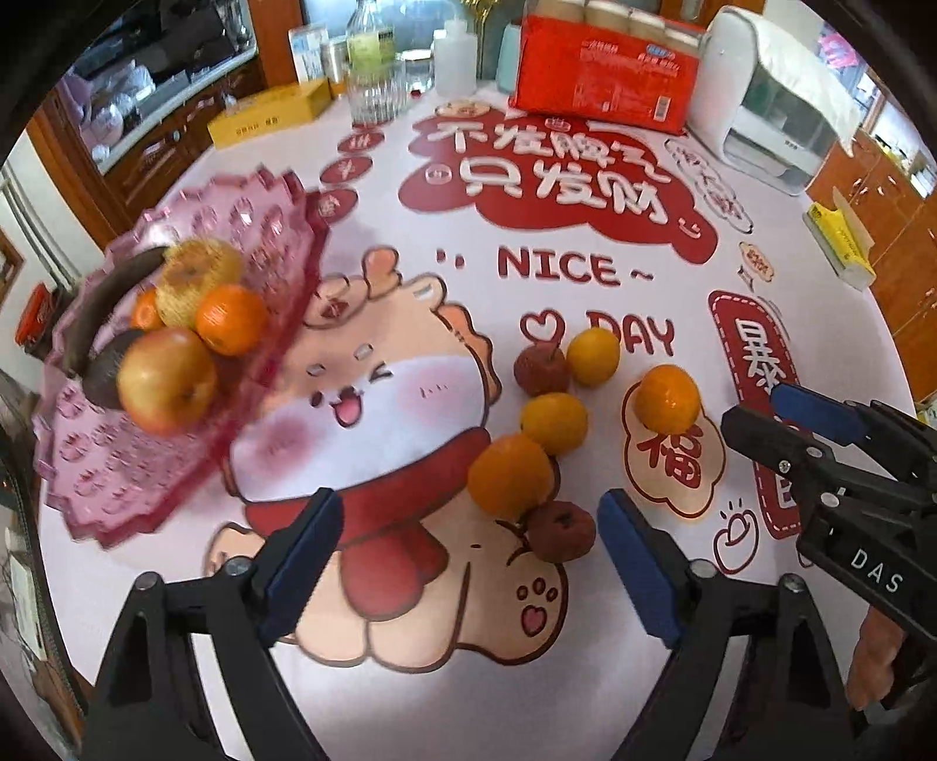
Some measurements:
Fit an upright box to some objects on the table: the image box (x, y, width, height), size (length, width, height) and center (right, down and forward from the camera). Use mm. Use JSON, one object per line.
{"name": "dark red fruit", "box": [526, 501, 71, 63], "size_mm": [30, 29, 25], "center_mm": [43, 74, 160]}

